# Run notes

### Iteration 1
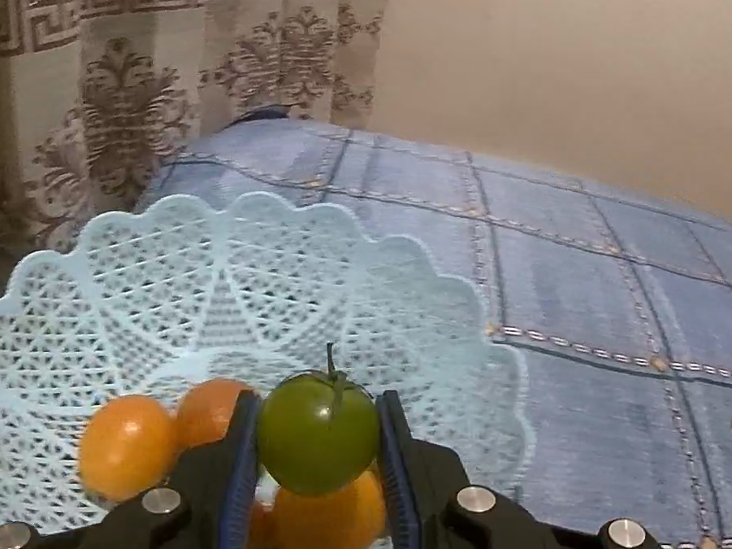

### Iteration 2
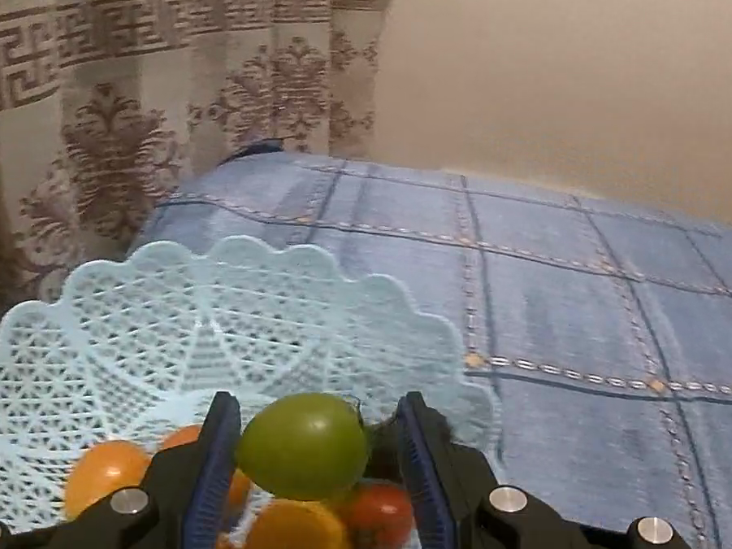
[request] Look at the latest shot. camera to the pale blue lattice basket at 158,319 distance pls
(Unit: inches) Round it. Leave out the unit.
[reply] 10
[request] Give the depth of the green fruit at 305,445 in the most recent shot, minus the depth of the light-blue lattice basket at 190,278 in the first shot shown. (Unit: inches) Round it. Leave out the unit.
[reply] -6
